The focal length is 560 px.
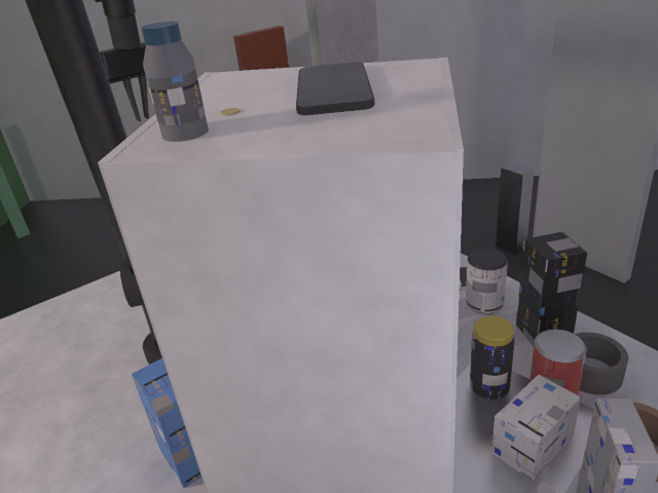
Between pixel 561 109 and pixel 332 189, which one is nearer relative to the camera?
pixel 332 189

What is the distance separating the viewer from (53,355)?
1119 millimetres

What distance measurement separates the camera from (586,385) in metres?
0.904

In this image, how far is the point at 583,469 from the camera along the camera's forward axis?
72.6 cm

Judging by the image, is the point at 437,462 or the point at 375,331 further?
the point at 437,462

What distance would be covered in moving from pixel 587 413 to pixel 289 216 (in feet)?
2.168

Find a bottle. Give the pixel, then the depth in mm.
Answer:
(173,83), 470 mm

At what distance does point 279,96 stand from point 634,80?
176.5cm

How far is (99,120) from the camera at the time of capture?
2.549ft

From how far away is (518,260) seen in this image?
96.73 inches

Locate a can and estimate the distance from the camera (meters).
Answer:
[558, 358], 0.831 meters

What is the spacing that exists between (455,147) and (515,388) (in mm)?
632

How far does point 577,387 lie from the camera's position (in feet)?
2.840

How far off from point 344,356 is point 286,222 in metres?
0.153

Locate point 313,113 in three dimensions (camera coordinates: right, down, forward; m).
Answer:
(-0.015, -0.123, 0.521)

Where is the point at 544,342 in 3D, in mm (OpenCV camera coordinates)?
(329, 147, 862)

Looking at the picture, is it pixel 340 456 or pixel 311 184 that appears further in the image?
pixel 340 456

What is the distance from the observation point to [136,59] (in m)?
1.264

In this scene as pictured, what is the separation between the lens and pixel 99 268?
8.968 feet
